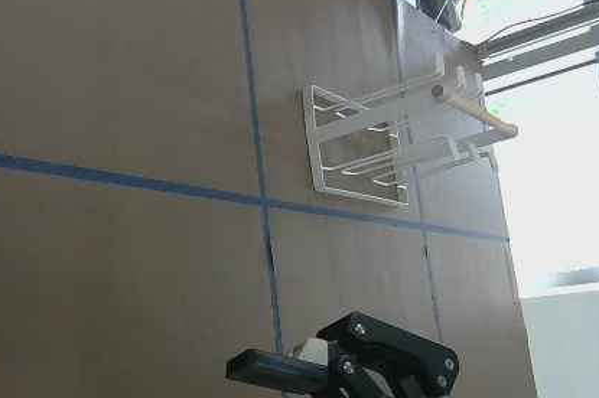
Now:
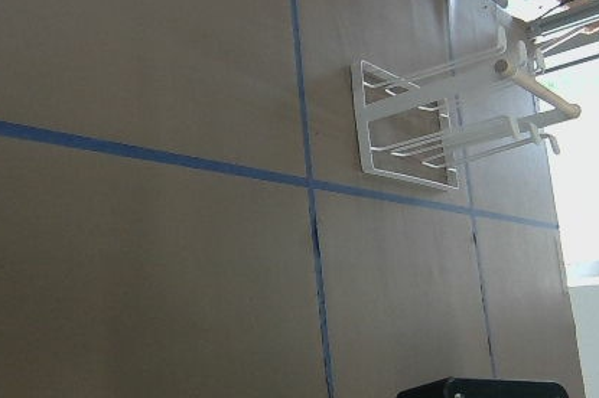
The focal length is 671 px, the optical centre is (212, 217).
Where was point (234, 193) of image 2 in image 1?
[190, 213]
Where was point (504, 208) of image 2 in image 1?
[454, 222]
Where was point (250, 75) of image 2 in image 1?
[204, 101]
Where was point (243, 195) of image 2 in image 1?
[198, 214]
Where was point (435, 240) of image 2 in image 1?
[386, 253]
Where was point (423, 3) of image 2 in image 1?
[372, 29]
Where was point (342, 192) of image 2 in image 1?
[295, 210]
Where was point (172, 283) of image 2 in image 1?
[131, 298]
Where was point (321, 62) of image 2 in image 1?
[273, 87]
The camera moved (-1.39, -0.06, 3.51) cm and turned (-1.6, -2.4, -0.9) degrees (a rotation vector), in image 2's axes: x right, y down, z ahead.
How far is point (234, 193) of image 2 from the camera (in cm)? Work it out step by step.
Match in image 1: (190, 213)
Lens distortion: small
Corrected for the turn = (190, 213) rotated by (1.6, 2.4, 0.9) degrees = (218, 194)
Parallax in x = 218 - 234 = -16 px
Pixels from centre = 218 - 212 = 6 px
Depth = (focal length * move right - pixels from centre * move ahead) / parallax = (671 * (-1.39) - 6 * 3.51) / (-16) = (-932.69 - 21.06) / (-16) = -953.75 / (-16) = 59.6 cm
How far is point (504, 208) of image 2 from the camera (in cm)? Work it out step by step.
Match in image 1: (454, 222)
Lens distortion: small
Corrected for the turn = (454, 222) rotated by (1.6, 2.4, 0.9) degrees = (486, 207)
Parallax in x = 486 - 504 = -18 px
Pixels from centre = 486 - 212 = 274 px
Depth = (focal length * move right - pixels from centre * move ahead) / parallax = (671 * (-1.39) - 274 * 3.51) / (-18) = (-932.69 - 961.74) / (-18) = -1894.43 / (-18) = 105.2 cm
